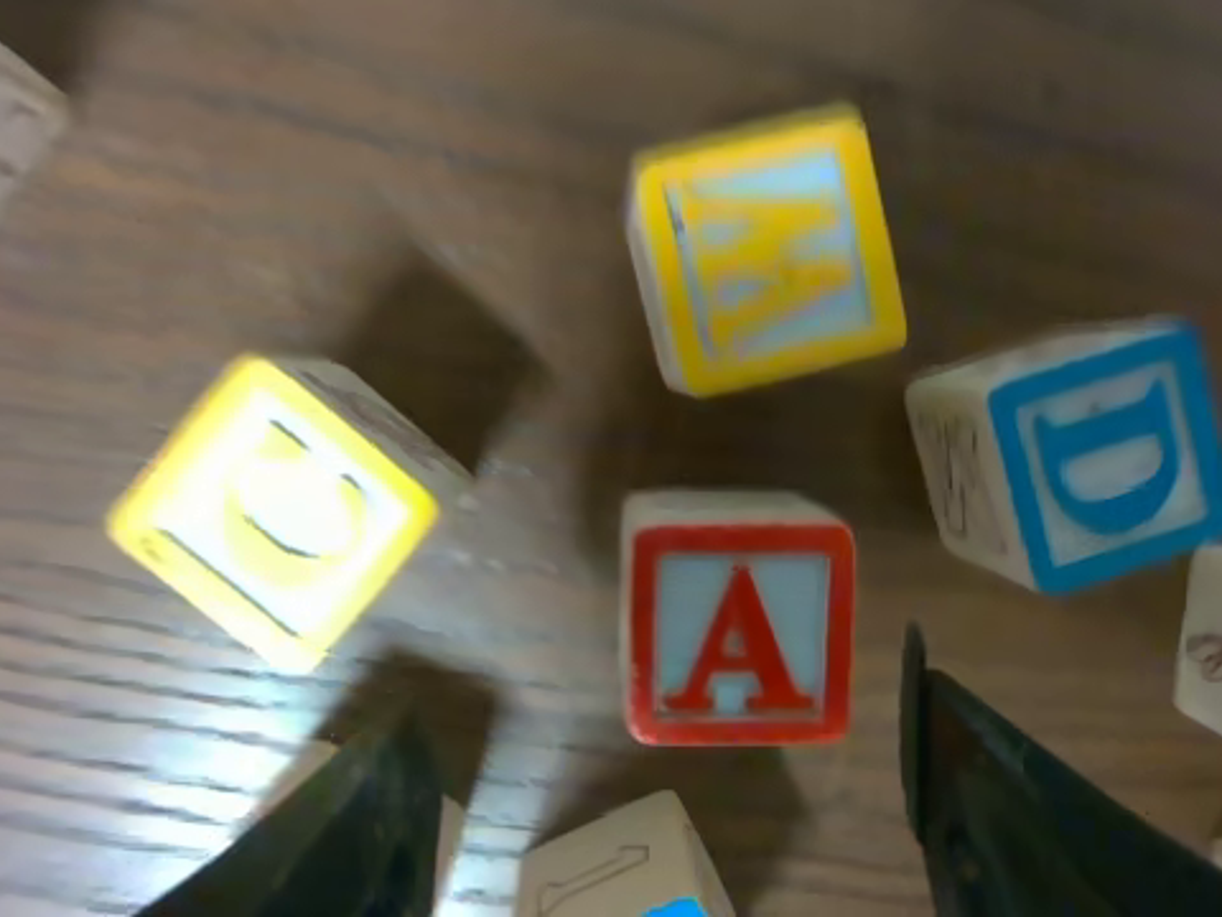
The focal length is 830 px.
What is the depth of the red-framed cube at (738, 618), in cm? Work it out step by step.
Actual size ≈ 3.0 cm
Endpoints: (625, 618), (851, 618)
Apparent size = 851 - 625 = 226 px
Depth = focal length × actual size / apparent size = 830 × 3.0 / 226 = 11.0 cm
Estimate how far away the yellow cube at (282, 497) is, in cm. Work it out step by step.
Actual size ≈ 3.1 cm
Endpoints: (187, 419), (383, 581)
Apparent size = √((383 - 187)² + (581 - 419)²) = 254 px
Depth = focal length × actual size / apparent size = 830 × 3.1 / 254 = 10.1 cm
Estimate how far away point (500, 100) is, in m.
0.131
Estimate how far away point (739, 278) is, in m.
0.104
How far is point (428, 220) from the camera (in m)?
0.131
